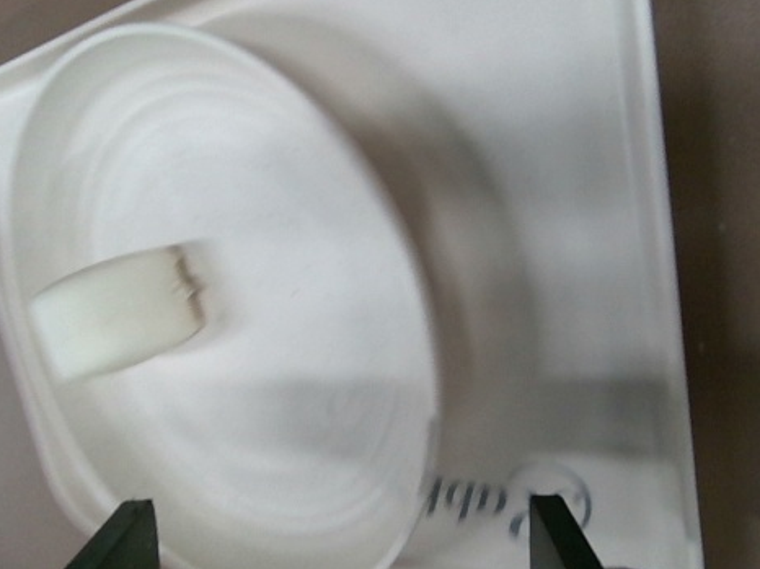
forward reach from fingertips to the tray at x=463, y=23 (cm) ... 1.0
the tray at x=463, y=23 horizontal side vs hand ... right
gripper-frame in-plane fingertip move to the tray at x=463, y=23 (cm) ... 3.1 right, 12.4 up
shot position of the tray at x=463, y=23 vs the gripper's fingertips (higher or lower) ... higher
